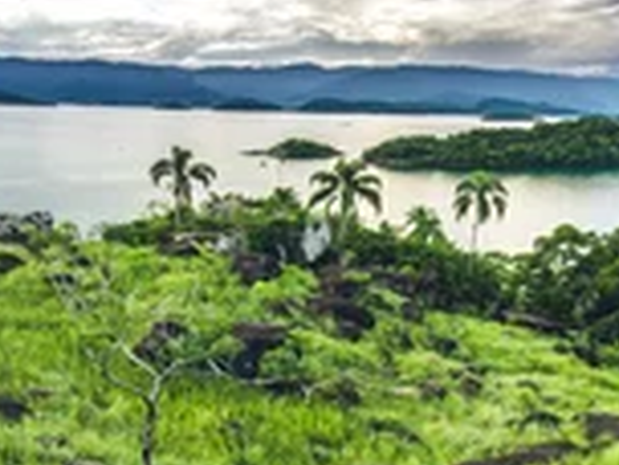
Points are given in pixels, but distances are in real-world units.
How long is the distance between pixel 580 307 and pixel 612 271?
3.17 metres

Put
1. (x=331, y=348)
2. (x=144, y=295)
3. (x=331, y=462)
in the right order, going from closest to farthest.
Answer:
(x=144, y=295) < (x=331, y=462) < (x=331, y=348)

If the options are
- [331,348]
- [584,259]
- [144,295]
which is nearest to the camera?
[144,295]

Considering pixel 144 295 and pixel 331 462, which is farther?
pixel 331 462

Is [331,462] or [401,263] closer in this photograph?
[331,462]

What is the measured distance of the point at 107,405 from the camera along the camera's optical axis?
22.8 meters

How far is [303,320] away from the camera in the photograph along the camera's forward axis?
38875mm

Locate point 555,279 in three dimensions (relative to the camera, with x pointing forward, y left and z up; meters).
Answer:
(70.88, -14.90, -2.92)

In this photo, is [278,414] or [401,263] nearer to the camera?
[278,414]

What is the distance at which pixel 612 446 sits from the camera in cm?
2121

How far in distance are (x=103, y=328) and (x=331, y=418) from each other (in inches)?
348

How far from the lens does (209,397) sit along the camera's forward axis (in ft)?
81.6

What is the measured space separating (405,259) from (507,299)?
942 centimetres

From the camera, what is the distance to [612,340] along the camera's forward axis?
62.7 metres

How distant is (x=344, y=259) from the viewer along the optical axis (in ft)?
245

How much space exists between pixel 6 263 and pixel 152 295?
28.0 meters

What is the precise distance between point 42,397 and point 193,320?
8436 millimetres

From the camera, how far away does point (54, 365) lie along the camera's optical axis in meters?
26.4

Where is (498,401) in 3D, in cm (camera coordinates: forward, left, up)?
(3332, -534, -516)

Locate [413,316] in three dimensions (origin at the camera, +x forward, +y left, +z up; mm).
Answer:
(53234, -4596, -4164)

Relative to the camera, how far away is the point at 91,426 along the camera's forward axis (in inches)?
790

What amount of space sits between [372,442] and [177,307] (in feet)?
32.4

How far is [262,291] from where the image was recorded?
17.5 meters
